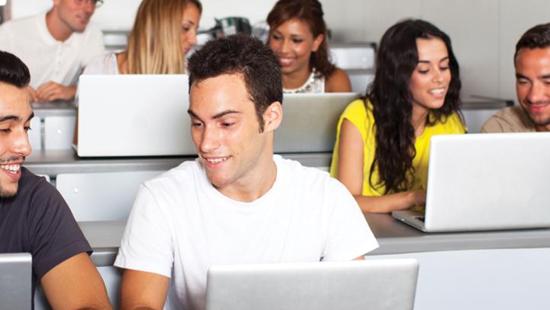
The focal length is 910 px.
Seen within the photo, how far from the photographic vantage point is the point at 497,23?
406 cm

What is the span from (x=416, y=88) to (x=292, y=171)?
3.01ft

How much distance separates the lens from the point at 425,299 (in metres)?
2.01

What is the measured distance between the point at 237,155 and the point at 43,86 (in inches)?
83.7

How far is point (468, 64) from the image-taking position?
4333 mm

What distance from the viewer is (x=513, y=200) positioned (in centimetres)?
205

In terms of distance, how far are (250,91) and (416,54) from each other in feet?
3.31

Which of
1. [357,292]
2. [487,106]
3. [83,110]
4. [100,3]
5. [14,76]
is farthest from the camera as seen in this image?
[100,3]

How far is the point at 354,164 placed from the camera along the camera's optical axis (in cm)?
259

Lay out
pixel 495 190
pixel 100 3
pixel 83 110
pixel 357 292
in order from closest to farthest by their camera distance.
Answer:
pixel 357 292, pixel 495 190, pixel 83 110, pixel 100 3

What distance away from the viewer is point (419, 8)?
495 cm

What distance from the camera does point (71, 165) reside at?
104 inches

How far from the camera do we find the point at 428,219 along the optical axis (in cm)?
202

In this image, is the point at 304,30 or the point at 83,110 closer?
the point at 83,110

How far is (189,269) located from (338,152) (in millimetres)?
974

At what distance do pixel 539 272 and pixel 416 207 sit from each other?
16.1 inches

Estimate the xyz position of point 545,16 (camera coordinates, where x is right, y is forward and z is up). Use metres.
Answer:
(1.09, 3.66, 0.55)

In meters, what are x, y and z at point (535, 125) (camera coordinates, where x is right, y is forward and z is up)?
(0.77, 2.71, 0.09)

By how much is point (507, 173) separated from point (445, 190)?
14cm

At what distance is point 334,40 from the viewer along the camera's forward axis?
6368 millimetres

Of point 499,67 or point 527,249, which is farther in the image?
point 499,67

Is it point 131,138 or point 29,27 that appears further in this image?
point 29,27

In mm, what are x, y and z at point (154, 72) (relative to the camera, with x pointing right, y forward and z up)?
(-442, 3362, 303)
